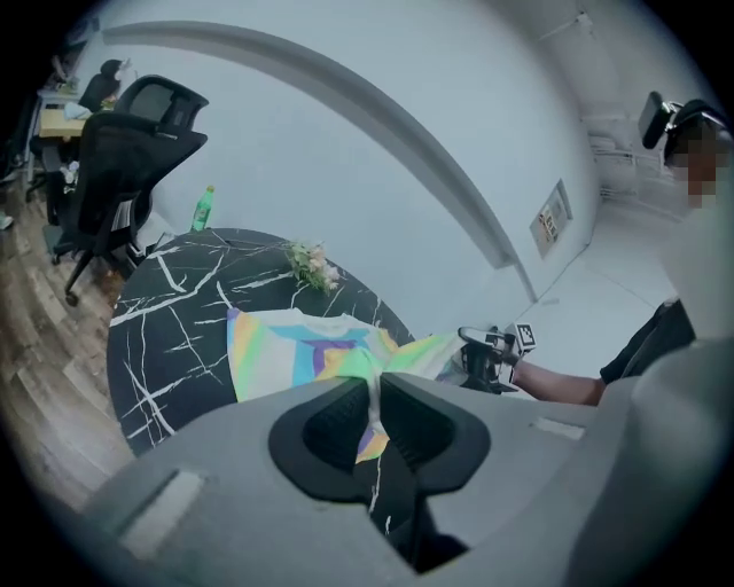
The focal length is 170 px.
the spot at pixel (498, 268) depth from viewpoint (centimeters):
120
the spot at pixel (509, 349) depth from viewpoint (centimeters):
30
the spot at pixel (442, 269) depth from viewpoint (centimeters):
116
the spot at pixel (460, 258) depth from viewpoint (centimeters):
114
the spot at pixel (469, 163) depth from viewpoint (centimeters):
71
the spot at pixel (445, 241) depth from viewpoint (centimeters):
106
